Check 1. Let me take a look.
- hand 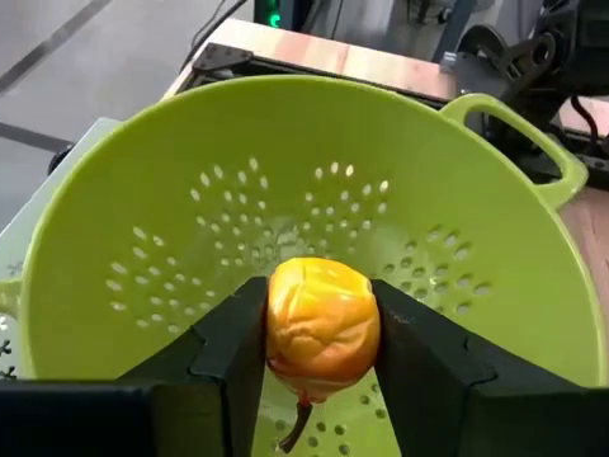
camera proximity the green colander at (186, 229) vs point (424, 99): the green colander at (186, 229)
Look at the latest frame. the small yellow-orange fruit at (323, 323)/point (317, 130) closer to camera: the small yellow-orange fruit at (323, 323)
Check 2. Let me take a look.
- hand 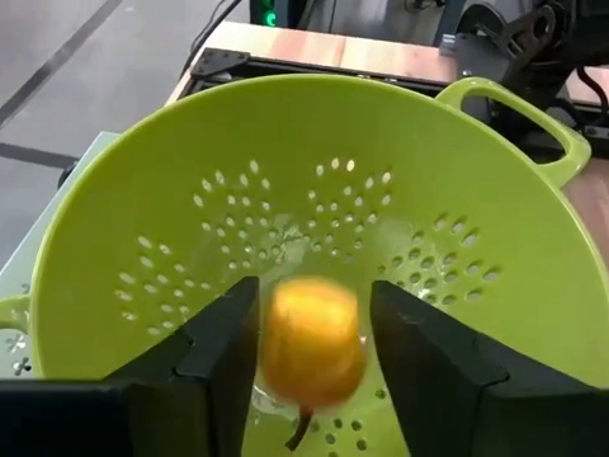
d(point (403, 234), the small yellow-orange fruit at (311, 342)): 9.2 cm
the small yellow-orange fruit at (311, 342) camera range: 9.0 cm
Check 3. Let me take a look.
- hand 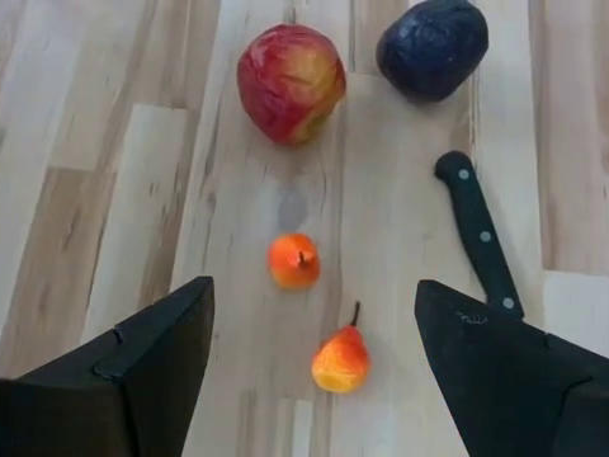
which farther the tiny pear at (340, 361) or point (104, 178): point (104, 178)
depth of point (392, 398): 23.0 cm
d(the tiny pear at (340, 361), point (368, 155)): 13.0 cm
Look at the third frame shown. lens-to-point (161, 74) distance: 26.7 cm
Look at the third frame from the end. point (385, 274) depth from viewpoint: 18.0 cm
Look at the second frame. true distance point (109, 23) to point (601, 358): 285.6 cm
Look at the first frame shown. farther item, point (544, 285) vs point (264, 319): point (544, 285)
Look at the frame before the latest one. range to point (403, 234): 17.0 cm
